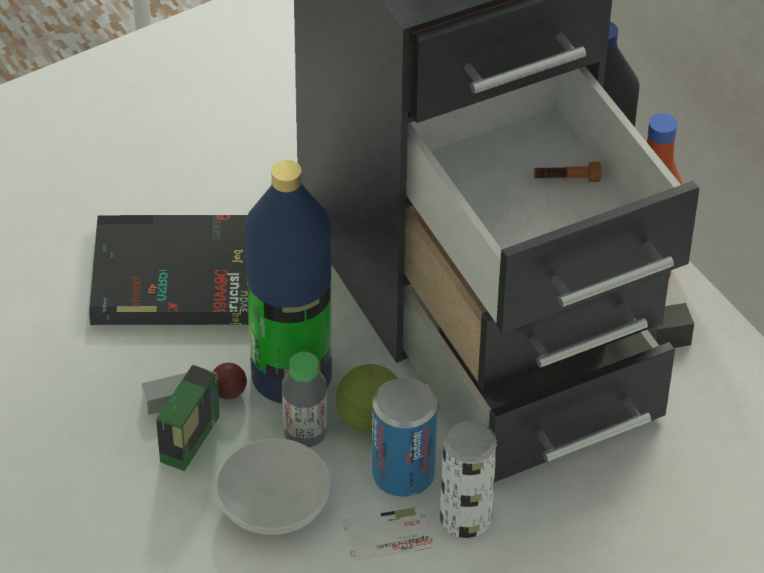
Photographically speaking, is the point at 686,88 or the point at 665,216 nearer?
the point at 665,216

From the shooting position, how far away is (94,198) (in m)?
2.912

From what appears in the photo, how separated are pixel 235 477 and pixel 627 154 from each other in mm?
528

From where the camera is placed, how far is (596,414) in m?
2.625

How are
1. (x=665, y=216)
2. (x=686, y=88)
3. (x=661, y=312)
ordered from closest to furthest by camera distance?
(x=665, y=216)
(x=661, y=312)
(x=686, y=88)

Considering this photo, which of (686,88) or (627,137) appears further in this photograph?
(686,88)

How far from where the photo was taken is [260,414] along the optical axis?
2.695 metres

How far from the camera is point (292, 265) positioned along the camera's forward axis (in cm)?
254.4

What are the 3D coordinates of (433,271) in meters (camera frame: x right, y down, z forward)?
(0.052, -0.016, 2.577)

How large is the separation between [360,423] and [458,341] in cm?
14.9

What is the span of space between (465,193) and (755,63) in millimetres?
512

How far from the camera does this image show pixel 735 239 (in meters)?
3.112

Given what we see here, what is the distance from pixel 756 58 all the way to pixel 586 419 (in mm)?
539

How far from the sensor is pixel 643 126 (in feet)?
10.495

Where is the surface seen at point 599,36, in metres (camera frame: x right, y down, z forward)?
(0.217, -0.249, 2.510)

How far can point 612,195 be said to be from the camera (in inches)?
101.34

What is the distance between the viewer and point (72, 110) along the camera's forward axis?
9.878ft

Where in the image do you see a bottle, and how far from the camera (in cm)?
[287,280], 256.0 cm

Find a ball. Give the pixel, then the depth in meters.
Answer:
(230,380), 2.681 meters
